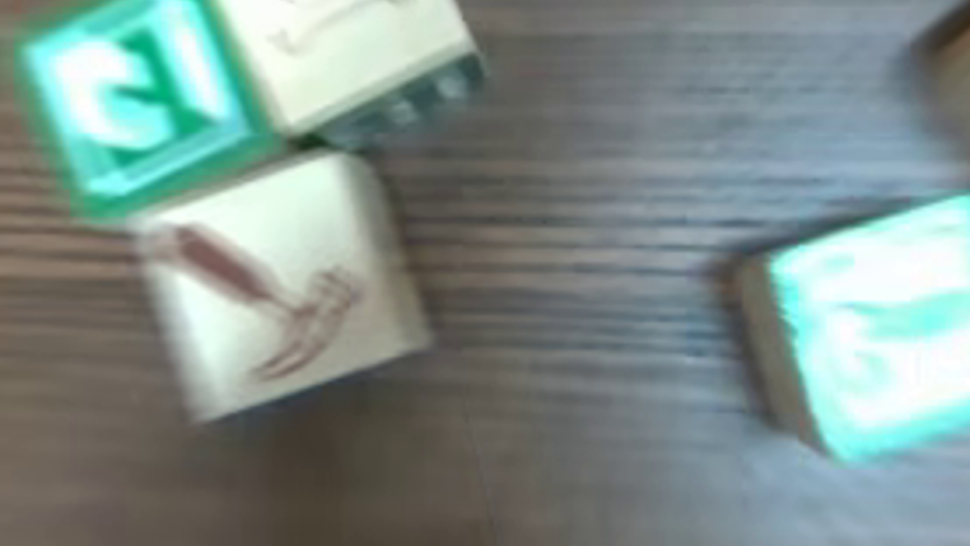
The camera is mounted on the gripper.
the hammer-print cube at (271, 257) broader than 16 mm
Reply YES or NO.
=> YES
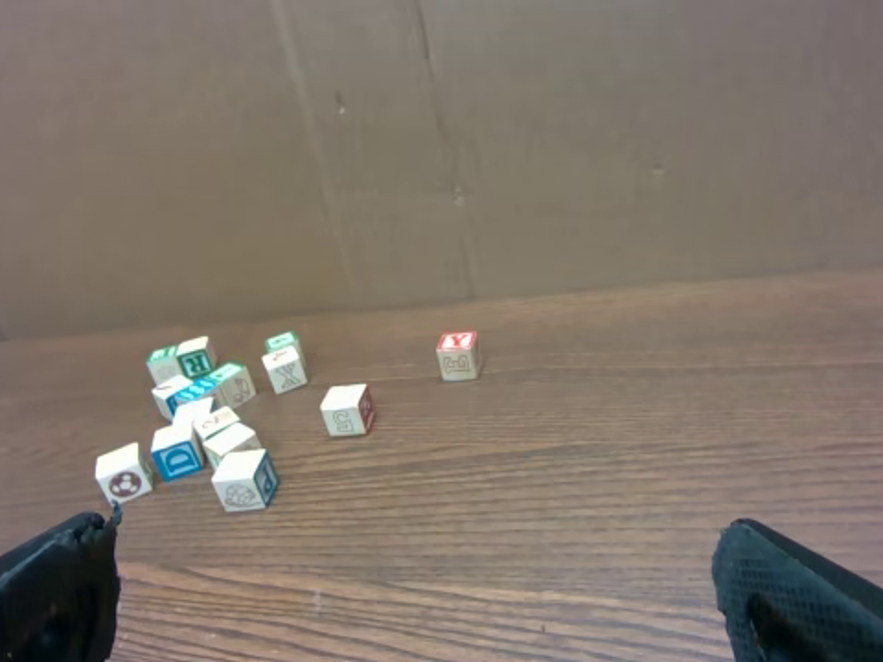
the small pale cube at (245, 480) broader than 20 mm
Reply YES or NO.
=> YES
